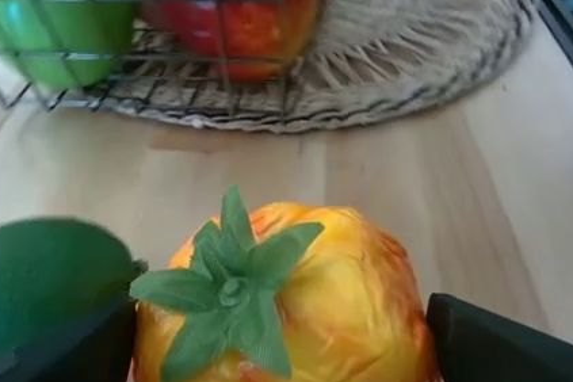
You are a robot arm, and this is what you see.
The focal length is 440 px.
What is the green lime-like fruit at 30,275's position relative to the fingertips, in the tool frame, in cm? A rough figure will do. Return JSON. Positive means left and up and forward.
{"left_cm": 7, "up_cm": 1, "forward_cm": 1}

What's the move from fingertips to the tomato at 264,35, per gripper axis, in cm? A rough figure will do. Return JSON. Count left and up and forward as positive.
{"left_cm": 0, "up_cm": 7, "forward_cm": 13}

